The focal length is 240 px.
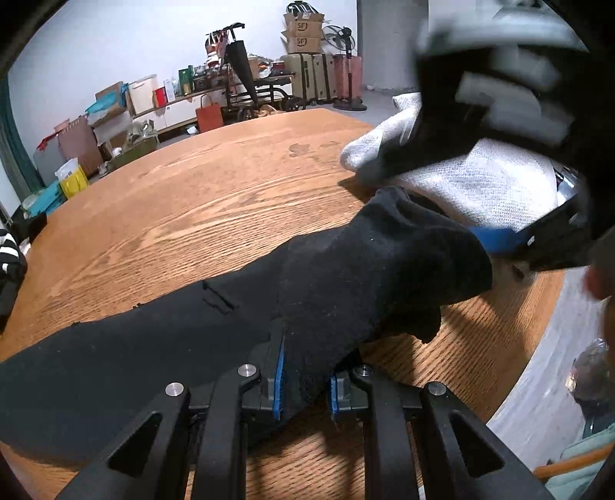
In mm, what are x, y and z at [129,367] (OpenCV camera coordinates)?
(-112, 68, 109)

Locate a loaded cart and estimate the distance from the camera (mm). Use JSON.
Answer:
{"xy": [253, 82], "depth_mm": 1522}

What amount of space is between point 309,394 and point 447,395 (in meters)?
0.053

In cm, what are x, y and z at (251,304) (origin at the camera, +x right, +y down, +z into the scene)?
(-3.1, 2.5, 13.9)

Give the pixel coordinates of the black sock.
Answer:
(346, 277)

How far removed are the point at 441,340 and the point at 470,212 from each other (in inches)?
4.04

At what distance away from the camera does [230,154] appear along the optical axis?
334 mm

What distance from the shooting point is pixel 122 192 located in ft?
0.991

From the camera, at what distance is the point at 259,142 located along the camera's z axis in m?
0.360

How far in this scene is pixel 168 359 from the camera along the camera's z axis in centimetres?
11.6

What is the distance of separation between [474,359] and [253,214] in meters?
0.225

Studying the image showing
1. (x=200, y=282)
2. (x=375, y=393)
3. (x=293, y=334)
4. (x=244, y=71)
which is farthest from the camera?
(x=244, y=71)

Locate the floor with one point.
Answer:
(379, 102)

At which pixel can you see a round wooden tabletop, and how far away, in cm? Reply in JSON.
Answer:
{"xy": [200, 200], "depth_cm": 24.7}

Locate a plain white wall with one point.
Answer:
(115, 42)

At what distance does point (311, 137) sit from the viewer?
35.8 centimetres

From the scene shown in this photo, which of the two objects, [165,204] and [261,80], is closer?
[165,204]

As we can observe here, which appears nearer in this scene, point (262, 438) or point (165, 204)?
point (262, 438)

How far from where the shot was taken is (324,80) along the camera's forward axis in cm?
195.4

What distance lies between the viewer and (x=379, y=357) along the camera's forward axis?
0.422 feet

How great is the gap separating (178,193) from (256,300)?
21.8 cm

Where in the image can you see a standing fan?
(341, 39)

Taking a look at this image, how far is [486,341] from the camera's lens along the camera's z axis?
4.87 inches
